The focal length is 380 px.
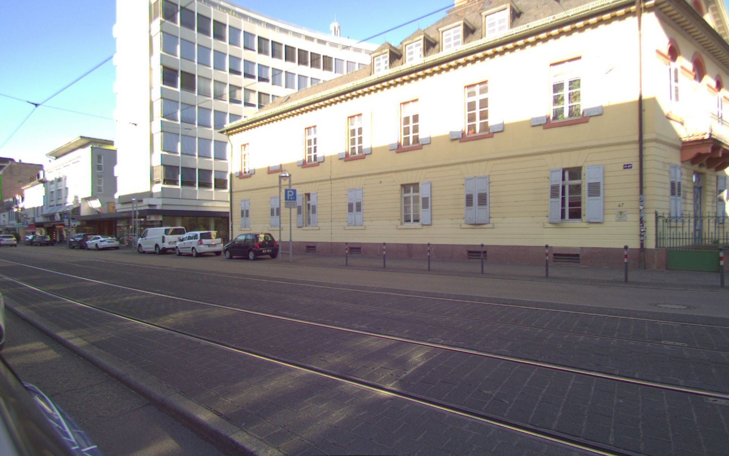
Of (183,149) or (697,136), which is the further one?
(183,149)

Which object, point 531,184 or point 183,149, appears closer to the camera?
point 531,184

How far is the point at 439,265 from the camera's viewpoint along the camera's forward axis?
15977 millimetres

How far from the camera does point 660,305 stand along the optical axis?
7182 millimetres

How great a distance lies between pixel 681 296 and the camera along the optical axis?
8.32 meters

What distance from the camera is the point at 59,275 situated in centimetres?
1377

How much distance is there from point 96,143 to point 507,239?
196 ft

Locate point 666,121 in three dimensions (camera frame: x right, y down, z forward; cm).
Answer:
(1070, -357, 1319)

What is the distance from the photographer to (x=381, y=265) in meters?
16.7

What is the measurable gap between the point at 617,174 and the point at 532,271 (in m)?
4.47

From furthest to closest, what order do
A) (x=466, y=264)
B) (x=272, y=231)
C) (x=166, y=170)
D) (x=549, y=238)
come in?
(x=166, y=170)
(x=272, y=231)
(x=466, y=264)
(x=549, y=238)

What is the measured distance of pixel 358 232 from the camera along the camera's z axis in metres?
20.8

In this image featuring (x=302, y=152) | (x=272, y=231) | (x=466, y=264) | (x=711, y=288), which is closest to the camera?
(x=711, y=288)

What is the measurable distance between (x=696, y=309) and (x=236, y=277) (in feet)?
37.3

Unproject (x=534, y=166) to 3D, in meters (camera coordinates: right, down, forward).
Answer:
(6.98, -2.34, 15.04)

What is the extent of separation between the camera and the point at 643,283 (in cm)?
1011

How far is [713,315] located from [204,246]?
77.1ft

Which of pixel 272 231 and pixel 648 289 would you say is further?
pixel 272 231

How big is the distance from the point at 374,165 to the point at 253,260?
318 inches

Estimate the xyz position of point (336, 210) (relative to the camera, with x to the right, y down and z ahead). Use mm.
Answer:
(-1308, -891, 21907)

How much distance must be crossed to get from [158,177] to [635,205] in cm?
3968

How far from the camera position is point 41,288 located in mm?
10251

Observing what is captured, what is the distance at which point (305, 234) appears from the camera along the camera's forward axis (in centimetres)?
2357
